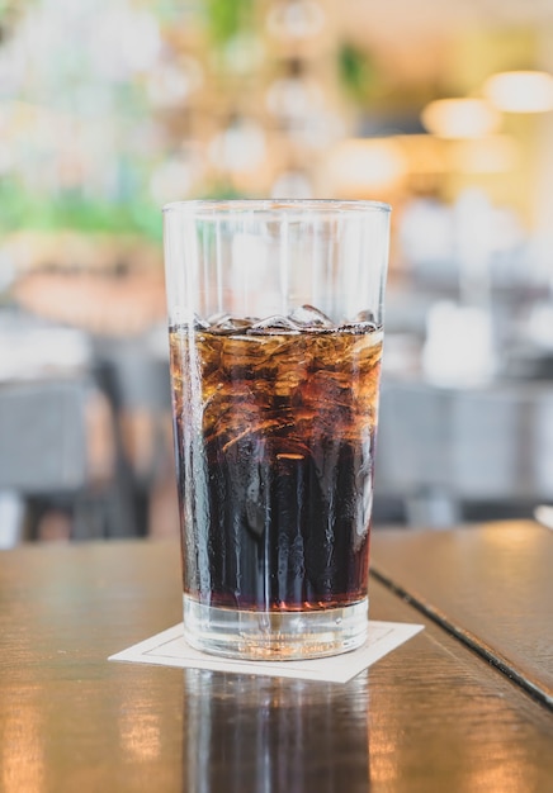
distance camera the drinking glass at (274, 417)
approximately 67.8 cm
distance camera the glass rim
approximately 69.2 cm
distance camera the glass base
approximately 67.2 cm
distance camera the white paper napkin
approximately 65.9 cm
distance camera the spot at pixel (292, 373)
approximately 67.6 cm
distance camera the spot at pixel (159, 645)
approximately 69.2 cm
